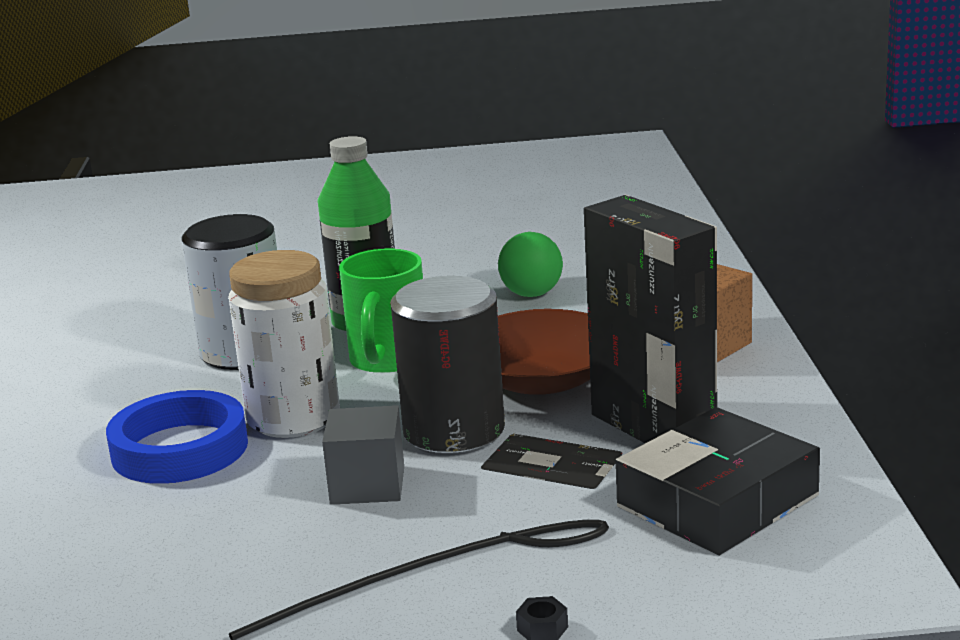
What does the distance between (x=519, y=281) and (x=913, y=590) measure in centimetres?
50.5

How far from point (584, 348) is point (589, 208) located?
0.594ft

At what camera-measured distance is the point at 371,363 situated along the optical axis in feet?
3.823

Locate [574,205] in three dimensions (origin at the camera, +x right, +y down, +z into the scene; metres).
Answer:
(0.096, -0.116, 1.529)

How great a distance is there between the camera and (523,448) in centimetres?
106.2

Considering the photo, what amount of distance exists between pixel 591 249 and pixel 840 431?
0.217 m

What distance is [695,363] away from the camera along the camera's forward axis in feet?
3.330

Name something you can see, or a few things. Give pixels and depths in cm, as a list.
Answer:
- nut (542, 618): 85.0 cm

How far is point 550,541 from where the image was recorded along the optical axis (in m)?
0.941

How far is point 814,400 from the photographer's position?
110.2 cm

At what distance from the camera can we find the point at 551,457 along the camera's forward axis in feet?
3.437

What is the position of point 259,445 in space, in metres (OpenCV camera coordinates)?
(-0.160, 0.091, 1.094)

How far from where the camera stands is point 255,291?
3.458 ft

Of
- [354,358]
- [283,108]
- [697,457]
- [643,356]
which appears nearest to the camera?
[697,457]

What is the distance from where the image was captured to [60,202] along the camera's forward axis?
164.7 centimetres

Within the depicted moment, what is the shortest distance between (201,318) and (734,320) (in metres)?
0.423

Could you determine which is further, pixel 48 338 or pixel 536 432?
pixel 48 338

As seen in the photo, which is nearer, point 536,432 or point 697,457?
point 697,457
